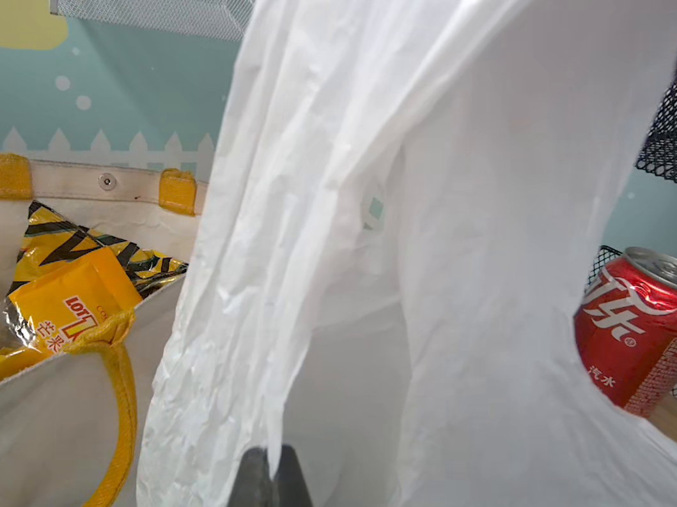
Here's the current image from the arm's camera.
Please report the distance between the lens and the black-and-yellow packet at pixel (78, 246).
=> 34.7 cm
Estimate the extra distance from the camera to the spot at (28, 140) compared with the spot at (218, 197).
=> 46.7 cm
Please tell me the depth of the spot at (86, 193) as seen from the camera.
=> 35.4 cm
how far away is the spot at (636, 267) from the black-and-yellow packet at pixel (78, 246)
=> 41.5 cm
Estimate the true distance between the spot at (653, 380) and the spot at (28, 140).
=> 73.8 cm
In this image, is the spot at (636, 267) over 40 cm away from the camera?
=> no
What distance is the spot at (653, 380) from the camera at?
=> 30.9 cm
How far is the spot at (274, 71) from where the picture was taken?
=> 7.8 cm
